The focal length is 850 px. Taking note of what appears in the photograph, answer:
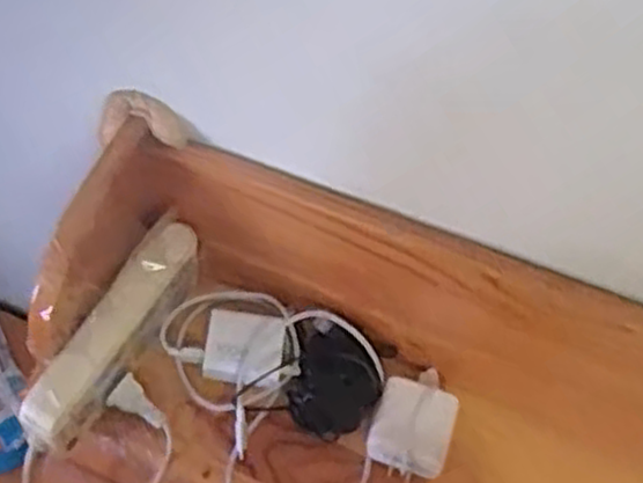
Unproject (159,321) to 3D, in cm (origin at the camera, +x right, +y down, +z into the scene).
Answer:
(-12.0, 5.9, 62.3)

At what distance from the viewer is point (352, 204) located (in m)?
0.538

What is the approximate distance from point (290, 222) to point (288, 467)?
0.589 ft

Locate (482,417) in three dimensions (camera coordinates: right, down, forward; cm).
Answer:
(11.6, 12.7, 63.2)

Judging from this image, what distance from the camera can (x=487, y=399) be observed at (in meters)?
0.632

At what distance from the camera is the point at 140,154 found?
55.2 cm

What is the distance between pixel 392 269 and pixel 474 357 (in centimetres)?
10.6

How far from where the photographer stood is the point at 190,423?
614 millimetres

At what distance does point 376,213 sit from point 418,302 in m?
0.089

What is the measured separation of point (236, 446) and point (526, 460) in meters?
0.208

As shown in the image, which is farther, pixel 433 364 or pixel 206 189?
pixel 433 364

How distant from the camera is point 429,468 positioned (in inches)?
23.74

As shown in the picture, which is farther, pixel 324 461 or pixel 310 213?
pixel 324 461

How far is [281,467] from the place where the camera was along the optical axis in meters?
0.614

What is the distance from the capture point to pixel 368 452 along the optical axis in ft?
1.973

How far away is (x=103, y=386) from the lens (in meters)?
0.569

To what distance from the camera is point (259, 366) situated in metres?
0.615

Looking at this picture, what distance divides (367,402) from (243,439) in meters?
0.092

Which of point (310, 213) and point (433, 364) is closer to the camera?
point (310, 213)

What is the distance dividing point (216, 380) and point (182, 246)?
0.103 meters

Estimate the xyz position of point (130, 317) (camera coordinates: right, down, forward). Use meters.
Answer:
(-0.129, 0.052, 0.567)
